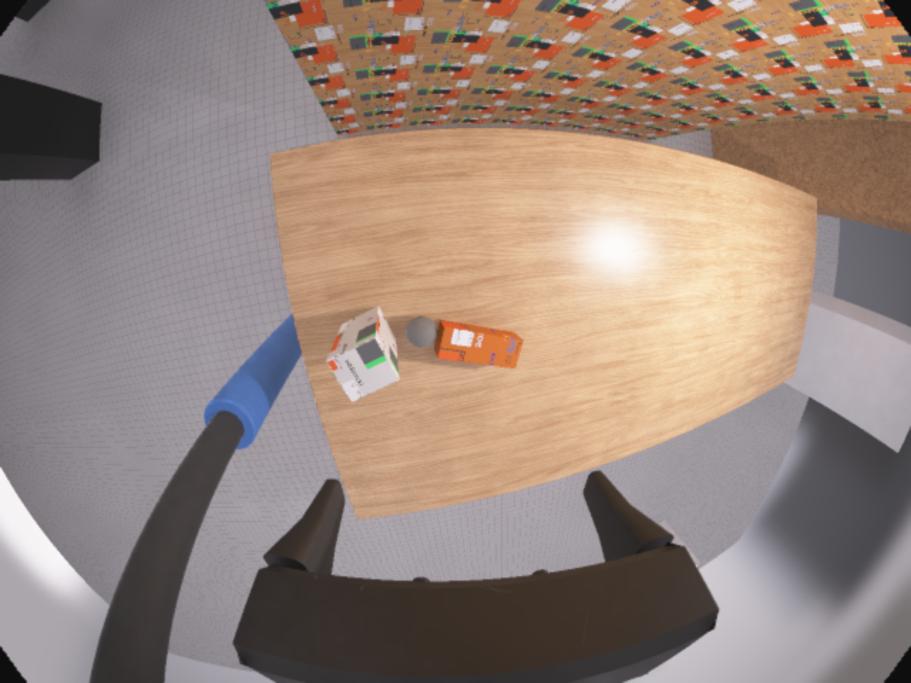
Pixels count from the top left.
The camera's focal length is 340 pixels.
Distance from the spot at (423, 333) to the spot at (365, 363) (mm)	110mm
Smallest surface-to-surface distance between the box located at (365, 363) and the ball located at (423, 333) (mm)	16mm
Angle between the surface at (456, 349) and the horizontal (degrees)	0 deg
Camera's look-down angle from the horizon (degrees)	68 deg
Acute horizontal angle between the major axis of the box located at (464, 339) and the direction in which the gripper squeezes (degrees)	13 deg
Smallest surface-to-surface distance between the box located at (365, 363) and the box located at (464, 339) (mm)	53mm
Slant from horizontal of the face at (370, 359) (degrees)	0 deg
